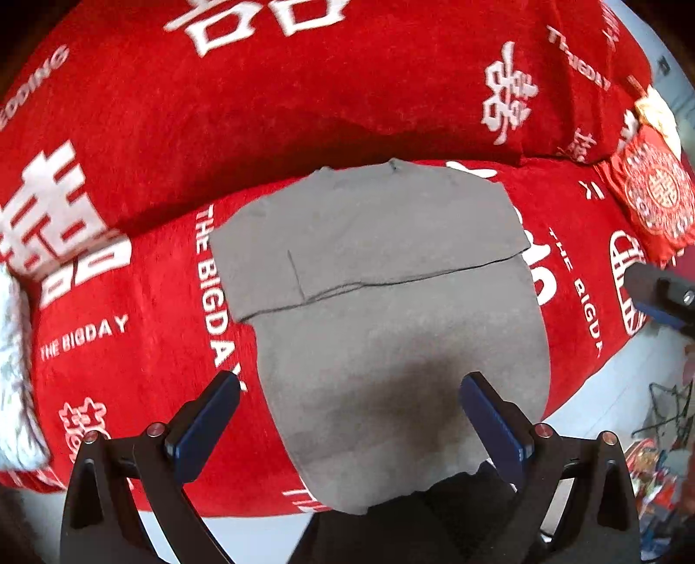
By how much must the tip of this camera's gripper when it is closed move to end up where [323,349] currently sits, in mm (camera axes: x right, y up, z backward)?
(-32, -30, -190)

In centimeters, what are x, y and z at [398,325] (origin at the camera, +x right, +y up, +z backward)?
(6.1, -3.7, -33.5)

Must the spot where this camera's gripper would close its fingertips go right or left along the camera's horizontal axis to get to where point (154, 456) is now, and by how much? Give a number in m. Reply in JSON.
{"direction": "left", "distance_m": 0.057}

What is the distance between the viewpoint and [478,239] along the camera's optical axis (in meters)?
0.379

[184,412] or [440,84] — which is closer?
[184,412]

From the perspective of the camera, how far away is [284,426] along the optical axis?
293mm

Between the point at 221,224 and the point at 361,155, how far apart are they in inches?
10.05

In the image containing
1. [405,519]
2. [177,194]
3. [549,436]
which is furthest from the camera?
[177,194]

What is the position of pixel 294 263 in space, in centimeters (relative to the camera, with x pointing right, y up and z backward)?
(-7.4, 4.3, -35.0)

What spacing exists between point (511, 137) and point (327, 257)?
0.458m

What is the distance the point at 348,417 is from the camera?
0.301 metres

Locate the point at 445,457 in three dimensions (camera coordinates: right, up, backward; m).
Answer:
(0.133, -0.225, -0.307)

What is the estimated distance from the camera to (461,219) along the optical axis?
393 mm

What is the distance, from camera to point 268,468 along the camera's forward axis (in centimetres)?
28.4

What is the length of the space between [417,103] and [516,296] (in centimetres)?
33.1

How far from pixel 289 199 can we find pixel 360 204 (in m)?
0.111

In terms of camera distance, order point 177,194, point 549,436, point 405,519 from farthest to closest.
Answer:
point 177,194 > point 405,519 > point 549,436

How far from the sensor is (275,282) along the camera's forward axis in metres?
0.339

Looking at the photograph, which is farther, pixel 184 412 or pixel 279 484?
pixel 279 484

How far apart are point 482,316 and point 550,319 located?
0.494ft

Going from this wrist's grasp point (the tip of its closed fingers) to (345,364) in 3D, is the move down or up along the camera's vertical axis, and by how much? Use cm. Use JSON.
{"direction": "down", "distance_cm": 4.8}

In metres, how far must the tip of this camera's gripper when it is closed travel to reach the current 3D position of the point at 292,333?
0.206

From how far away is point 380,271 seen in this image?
1.155ft

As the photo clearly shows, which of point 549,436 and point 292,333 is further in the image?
point 292,333

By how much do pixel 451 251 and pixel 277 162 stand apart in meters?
0.296

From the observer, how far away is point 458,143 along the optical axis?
0.406 meters

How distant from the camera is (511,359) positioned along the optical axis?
332mm
